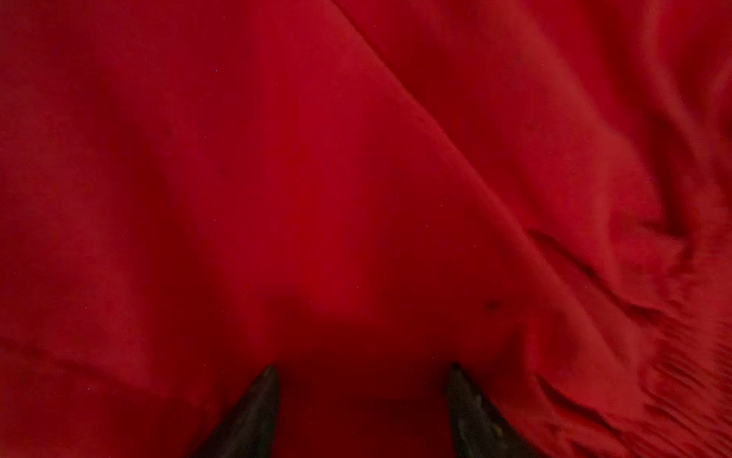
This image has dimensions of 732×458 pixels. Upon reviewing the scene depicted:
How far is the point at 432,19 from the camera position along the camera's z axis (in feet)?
0.269

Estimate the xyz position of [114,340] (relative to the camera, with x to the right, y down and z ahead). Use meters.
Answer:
(-0.074, 0.031, 0.078)

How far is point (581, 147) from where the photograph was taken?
8.2 cm

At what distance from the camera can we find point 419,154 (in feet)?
0.284

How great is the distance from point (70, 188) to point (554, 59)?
148 mm

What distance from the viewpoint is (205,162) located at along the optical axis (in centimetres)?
8.6

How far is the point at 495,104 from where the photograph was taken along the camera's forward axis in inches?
3.28

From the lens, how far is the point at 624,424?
90mm

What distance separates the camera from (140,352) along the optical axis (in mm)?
81

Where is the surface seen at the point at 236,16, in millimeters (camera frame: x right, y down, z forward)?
(-41, -62, 82)

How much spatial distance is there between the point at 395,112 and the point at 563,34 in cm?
5.6

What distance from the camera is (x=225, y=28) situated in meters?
0.082

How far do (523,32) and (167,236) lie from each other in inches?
4.92

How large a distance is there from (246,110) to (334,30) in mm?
37

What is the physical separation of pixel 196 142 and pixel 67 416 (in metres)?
0.081

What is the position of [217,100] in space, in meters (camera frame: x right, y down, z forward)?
(-0.048, -0.039, 0.085)

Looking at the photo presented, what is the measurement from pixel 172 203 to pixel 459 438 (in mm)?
112

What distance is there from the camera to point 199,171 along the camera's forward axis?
3.37 inches
